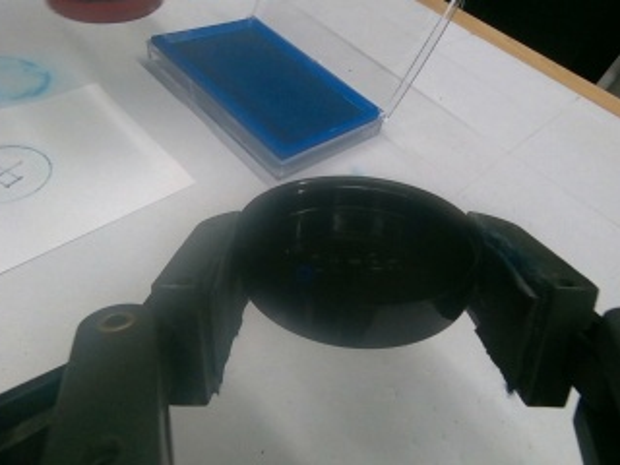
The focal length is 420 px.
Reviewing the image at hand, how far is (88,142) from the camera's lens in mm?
223

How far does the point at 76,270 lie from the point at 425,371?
5.92 inches

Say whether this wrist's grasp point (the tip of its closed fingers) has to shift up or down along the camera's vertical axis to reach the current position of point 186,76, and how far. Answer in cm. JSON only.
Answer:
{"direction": "up", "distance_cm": 10.1}

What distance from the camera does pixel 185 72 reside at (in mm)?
256

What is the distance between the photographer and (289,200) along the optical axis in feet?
0.309

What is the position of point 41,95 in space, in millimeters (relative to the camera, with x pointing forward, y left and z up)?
(239, 151, 77)

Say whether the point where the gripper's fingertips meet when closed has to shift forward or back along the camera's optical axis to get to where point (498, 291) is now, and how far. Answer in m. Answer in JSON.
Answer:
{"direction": "back", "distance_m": 0.030}

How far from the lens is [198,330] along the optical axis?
2.77 inches

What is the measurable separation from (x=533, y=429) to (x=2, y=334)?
0.206 metres

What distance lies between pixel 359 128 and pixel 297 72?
6.2 centimetres

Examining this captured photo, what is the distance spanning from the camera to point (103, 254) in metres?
0.182

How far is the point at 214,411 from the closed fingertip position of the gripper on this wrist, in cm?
8.2

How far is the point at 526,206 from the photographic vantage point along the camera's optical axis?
25.8 cm

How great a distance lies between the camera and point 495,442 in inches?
6.33

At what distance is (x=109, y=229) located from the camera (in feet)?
0.625

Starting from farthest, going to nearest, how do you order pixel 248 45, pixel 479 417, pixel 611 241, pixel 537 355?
pixel 248 45
pixel 611 241
pixel 479 417
pixel 537 355

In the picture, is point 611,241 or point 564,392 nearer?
point 564,392

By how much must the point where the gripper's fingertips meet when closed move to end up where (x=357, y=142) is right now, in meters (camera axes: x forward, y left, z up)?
(0.152, -0.019, 0.063)

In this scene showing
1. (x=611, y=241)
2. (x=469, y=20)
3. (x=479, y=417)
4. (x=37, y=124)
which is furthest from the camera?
(x=469, y=20)

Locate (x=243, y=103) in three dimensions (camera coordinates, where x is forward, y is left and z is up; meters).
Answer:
(0.245, 0.039, 0.075)

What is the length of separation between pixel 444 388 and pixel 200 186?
5.86 inches

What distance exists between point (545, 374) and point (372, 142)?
0.213 metres

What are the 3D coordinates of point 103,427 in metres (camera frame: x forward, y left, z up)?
(0.049, 0.024, -0.023)

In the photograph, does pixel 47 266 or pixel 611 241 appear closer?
pixel 47 266

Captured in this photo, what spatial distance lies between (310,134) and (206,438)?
0.162 m

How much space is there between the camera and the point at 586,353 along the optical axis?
0.221 ft
